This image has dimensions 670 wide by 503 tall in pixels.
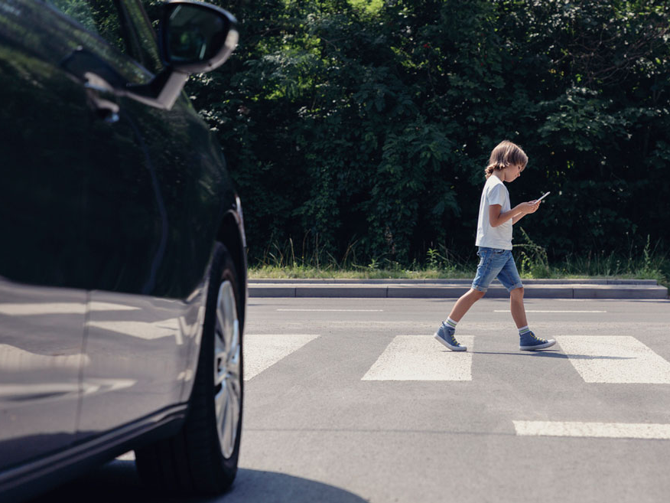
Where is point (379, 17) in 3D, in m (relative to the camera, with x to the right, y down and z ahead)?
(0.94, -4.92, 21.19)

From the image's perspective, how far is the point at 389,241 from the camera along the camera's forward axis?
2045 cm

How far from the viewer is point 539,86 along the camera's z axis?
69.0ft

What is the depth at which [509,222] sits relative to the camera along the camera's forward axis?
864cm

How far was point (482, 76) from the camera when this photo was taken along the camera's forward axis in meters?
20.1

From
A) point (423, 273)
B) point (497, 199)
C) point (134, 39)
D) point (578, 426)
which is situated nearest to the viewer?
point (134, 39)

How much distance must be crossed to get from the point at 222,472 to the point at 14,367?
5.53 ft

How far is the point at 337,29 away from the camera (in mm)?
20454

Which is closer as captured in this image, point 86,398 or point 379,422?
point 86,398

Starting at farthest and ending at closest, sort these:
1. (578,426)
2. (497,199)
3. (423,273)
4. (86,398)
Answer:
(423,273) → (497,199) → (578,426) → (86,398)

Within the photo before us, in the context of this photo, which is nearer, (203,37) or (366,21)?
(203,37)

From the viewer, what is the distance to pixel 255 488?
12.8 ft

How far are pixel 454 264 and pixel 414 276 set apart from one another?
2.01 m

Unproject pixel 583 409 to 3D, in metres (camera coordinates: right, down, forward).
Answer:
(1.38, 0.88, 5.61)

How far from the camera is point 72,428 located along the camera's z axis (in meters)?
2.39

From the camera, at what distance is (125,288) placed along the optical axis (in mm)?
2647

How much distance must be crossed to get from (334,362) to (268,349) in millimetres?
957

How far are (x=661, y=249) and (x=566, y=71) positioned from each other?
4228mm

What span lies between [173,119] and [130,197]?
632mm

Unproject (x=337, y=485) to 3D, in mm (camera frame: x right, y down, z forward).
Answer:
(10, 912, 3930)

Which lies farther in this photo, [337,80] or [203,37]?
[337,80]

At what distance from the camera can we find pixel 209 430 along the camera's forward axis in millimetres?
3426

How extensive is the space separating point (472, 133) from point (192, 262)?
1775cm
